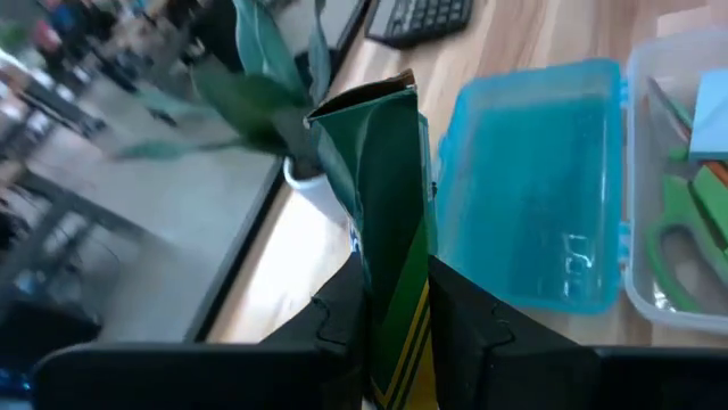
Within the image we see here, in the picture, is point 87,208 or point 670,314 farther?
point 87,208

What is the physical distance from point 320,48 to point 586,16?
30.3 centimetres

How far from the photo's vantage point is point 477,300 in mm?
75

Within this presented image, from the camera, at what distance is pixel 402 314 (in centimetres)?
7.9

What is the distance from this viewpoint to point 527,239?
0.961ft

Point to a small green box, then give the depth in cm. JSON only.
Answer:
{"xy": [381, 216], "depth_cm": 7.8}

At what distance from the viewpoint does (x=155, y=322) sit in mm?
2026

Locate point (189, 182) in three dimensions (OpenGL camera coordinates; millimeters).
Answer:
(-1343, 196, -2780)

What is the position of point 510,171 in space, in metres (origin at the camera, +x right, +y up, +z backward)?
(0.131, 0.034, -0.336)

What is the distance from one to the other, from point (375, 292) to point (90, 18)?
429.9cm

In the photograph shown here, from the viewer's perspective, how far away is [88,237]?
2.499 metres

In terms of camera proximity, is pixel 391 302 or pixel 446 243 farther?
pixel 446 243

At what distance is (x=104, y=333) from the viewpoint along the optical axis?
2230mm

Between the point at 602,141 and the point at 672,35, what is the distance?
0.298 ft

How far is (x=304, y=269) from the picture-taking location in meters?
0.412

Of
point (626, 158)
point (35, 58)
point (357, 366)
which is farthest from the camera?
point (35, 58)

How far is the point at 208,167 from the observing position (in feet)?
9.032

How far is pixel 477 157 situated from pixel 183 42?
419.2 cm
